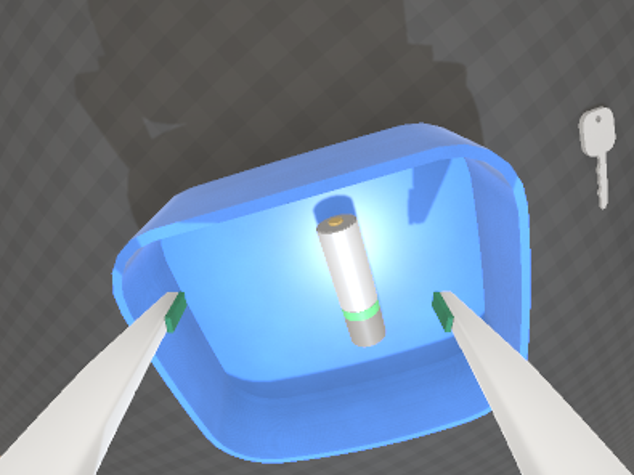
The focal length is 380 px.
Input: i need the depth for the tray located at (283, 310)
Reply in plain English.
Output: Roughly 18.6 cm from the viewpoint.
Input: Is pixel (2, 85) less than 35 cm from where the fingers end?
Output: Yes.
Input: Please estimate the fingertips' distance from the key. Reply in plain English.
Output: My estimate: 16.7 cm.
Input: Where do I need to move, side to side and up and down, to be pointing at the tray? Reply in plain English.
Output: About 1.3 cm to the left and 3.1 cm down.
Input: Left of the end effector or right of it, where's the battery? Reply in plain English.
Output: Should be right.
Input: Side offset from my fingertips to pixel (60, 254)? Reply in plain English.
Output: Something like 14.2 cm to the left.
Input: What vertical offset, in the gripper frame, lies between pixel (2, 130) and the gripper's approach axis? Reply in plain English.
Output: Looks like 6.7 cm up.
